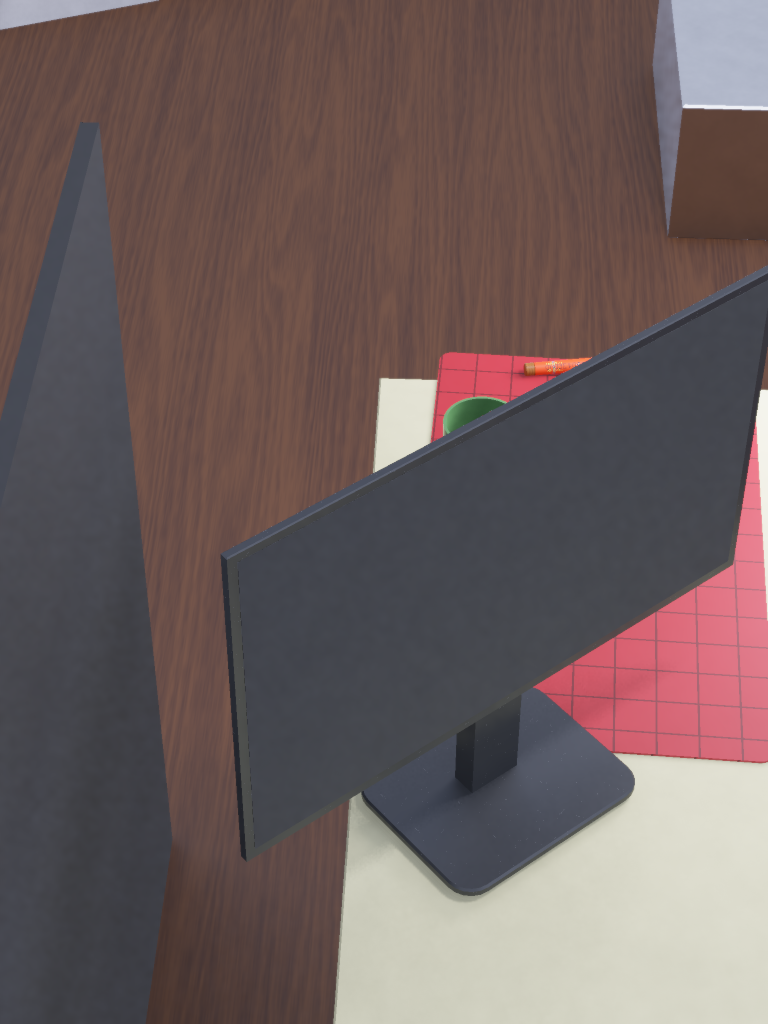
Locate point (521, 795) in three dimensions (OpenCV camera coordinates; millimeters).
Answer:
(128, 264, 2003)

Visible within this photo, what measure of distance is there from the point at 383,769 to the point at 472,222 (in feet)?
8.085

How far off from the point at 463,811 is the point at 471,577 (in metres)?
0.304

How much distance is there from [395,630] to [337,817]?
55.31 inches

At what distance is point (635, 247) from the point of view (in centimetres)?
413.1

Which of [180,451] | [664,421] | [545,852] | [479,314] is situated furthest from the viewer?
[479,314]

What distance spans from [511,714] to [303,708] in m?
0.303

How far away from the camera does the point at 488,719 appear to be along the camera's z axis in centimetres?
194.9

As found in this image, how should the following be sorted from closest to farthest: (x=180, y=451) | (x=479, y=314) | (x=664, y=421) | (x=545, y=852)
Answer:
(x=664, y=421) < (x=545, y=852) < (x=180, y=451) < (x=479, y=314)

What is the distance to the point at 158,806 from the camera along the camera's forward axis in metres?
2.918

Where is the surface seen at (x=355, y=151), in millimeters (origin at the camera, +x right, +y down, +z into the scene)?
(-58, -732, 4368)

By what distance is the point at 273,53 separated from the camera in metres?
4.643

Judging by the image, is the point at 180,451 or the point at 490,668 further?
the point at 180,451

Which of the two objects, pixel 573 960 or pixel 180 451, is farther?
pixel 180 451

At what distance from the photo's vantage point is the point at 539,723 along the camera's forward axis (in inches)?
81.42

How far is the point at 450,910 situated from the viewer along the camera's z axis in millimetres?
1923

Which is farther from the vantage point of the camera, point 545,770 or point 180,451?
point 180,451

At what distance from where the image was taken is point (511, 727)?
1.984 m

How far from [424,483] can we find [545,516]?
17.4 cm

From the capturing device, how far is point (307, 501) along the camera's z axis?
3.604m

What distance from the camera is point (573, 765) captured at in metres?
2.030

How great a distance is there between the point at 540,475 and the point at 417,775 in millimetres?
390

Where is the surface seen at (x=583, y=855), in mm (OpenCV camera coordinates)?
(182, 314, 1968)
